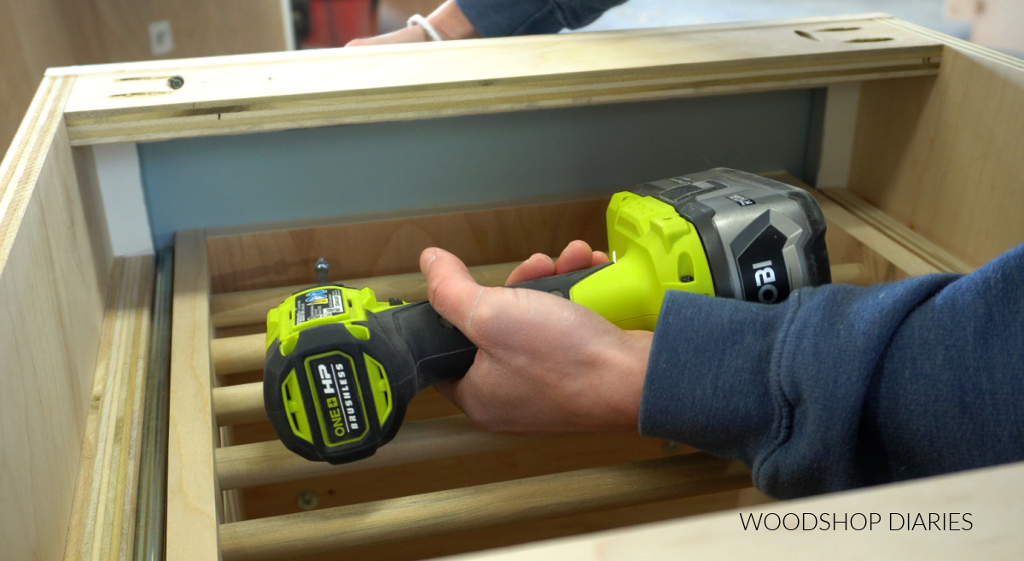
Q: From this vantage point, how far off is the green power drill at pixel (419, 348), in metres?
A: 0.487
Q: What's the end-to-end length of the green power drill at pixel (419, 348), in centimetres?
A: 27.2
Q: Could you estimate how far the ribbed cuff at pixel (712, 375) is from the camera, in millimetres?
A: 416
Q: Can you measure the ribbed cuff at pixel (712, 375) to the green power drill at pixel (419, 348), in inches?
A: 5.6
